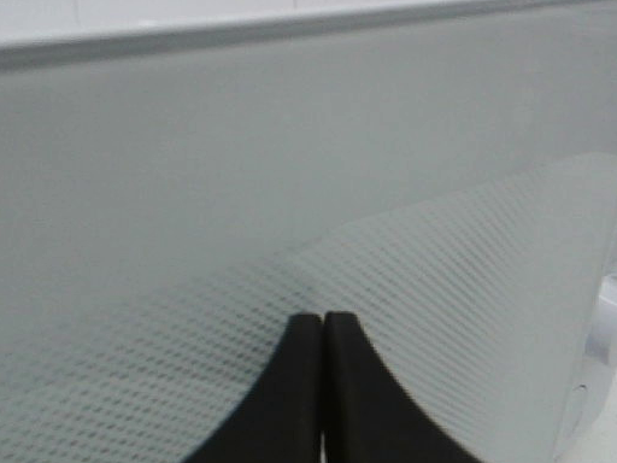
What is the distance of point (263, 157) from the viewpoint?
0.10 metres

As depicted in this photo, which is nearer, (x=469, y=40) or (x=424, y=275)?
(x=469, y=40)

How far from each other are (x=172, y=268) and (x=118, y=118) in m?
0.03

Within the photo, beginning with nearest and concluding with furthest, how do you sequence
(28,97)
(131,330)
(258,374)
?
(28,97) → (131,330) → (258,374)

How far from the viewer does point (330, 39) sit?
0.10 m

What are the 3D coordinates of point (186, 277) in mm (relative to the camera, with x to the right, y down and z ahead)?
(-21, 8, 105)

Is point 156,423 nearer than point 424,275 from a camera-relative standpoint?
Yes

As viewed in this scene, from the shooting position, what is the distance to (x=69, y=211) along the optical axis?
3.53 inches

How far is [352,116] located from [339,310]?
43mm

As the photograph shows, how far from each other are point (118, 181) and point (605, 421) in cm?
36.9

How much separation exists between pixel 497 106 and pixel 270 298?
6.7cm

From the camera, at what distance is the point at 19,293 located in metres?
0.09

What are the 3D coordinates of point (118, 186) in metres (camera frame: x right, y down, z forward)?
(-0.029, -0.007, 0.092)

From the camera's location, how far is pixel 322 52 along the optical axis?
0.336ft

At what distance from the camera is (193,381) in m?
0.12

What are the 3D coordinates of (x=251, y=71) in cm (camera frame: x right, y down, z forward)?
(-0.9, -2.6, 9.6)

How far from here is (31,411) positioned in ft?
0.33

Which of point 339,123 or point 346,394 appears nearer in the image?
point 346,394

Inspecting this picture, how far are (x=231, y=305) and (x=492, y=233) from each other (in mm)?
73

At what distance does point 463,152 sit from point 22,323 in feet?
0.31

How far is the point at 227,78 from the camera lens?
0.10m

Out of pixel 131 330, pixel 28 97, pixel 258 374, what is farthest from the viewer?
pixel 258 374

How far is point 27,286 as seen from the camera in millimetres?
91
